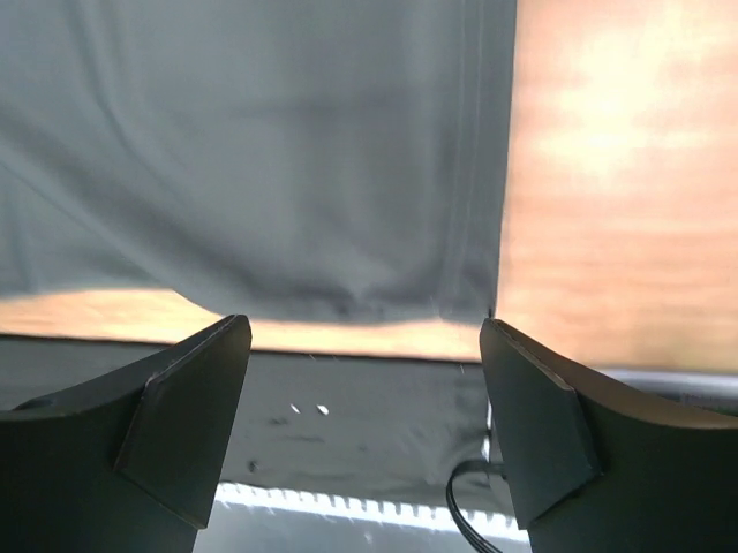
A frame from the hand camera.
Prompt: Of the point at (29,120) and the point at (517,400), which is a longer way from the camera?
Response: the point at (29,120)

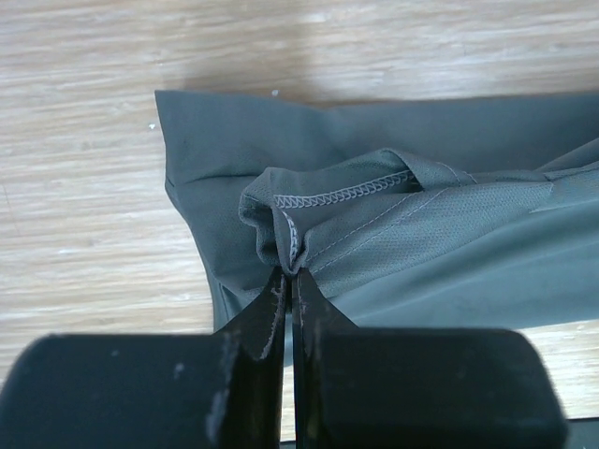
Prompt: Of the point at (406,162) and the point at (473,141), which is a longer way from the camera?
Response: the point at (473,141)

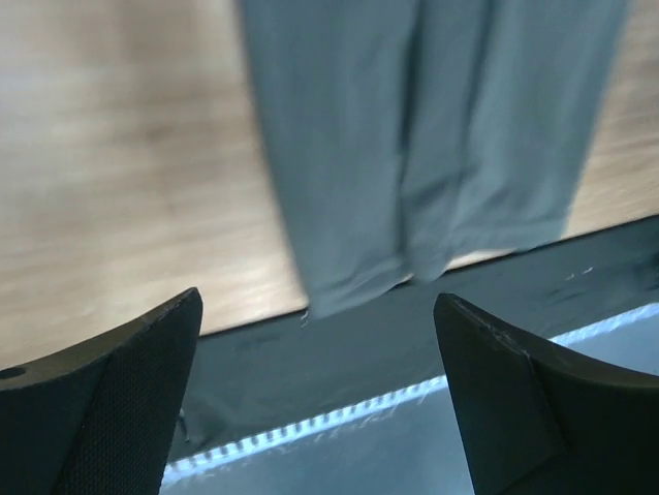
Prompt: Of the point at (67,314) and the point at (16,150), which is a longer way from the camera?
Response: the point at (67,314)

